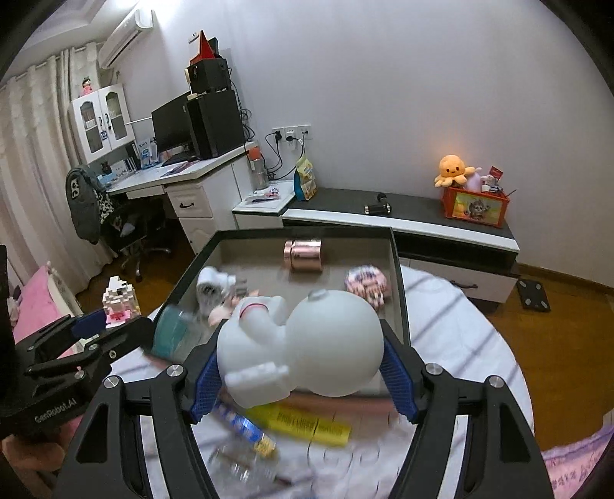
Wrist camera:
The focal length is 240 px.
Question: If you measured straight from the point at (102, 223) to the point at (215, 420) with a ruler, what would you get?
Answer: 175.5 cm

Question: Less than 90 cm from the camera: is that where the point at (278, 158) is? (Y/N)
Answer: N

Question: How far away from the viewer does the point at (325, 120) sit?
Answer: 109.8 cm

